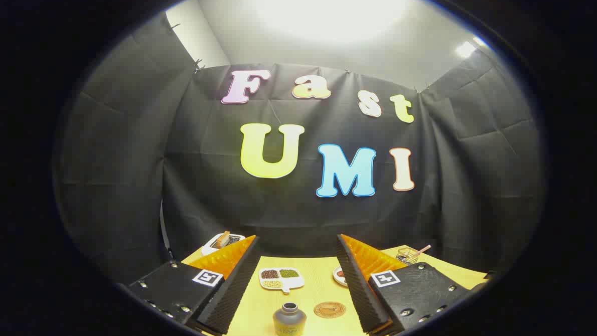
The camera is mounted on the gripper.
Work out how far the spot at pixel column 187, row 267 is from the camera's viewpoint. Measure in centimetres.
6.3

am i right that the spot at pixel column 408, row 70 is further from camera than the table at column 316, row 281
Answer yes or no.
yes

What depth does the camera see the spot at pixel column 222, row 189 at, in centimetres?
72.3

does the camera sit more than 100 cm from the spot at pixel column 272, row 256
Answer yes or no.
no

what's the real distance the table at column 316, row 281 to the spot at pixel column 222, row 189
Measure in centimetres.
62.0

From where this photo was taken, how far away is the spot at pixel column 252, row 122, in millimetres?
812

